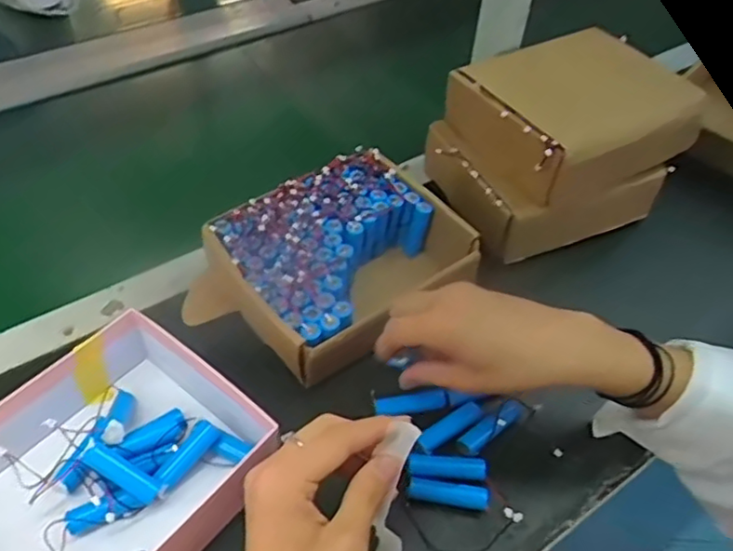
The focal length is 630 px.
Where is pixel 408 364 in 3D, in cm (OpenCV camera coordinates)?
(2.7, 5.8, 41.2)

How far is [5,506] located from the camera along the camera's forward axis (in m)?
0.382

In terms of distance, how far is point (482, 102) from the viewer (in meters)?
0.507

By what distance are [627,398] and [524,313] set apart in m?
0.081

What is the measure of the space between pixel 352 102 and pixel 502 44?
236 millimetres

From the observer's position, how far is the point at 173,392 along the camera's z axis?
44.4 cm

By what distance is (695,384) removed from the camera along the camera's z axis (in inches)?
14.64

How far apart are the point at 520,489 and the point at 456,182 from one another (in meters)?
0.270

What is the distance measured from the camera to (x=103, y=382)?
0.420m

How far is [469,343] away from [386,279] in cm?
16.7

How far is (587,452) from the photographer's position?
425mm

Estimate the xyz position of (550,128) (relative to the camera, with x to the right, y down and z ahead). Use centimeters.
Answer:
(16.1, -12.8, 55.7)

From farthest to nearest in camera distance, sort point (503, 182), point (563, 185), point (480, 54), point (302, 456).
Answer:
point (480, 54) → point (503, 182) → point (563, 185) → point (302, 456)

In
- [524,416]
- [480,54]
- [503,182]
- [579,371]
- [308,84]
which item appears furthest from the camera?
[308,84]

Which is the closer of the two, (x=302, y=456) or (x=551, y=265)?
(x=302, y=456)

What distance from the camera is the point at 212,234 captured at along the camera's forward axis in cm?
46.7

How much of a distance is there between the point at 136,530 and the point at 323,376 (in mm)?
146

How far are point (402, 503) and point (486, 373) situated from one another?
0.334ft

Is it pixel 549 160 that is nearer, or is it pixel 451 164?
pixel 549 160

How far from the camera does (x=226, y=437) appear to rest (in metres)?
0.410

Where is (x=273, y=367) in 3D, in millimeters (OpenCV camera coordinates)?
(-69, 69, 476)

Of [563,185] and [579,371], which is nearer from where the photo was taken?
[579,371]

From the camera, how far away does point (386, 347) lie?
0.401 meters
